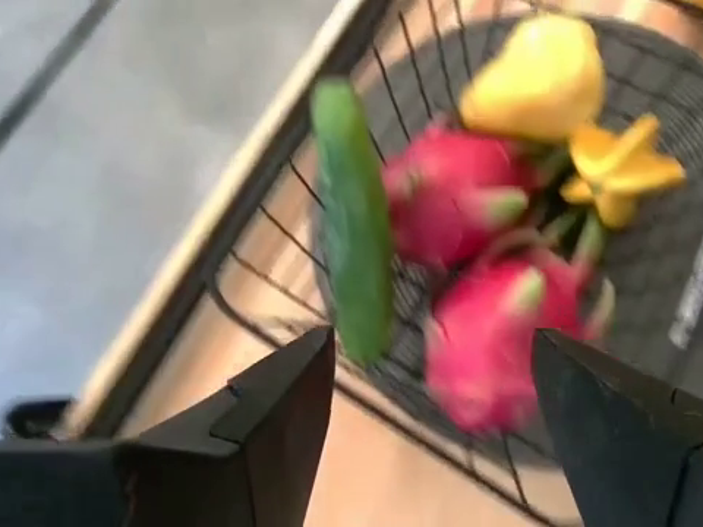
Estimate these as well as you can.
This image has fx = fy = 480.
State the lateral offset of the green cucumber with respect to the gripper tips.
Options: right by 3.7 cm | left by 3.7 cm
left by 3.7 cm
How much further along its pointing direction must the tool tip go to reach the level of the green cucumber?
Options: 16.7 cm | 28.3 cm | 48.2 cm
16.7 cm
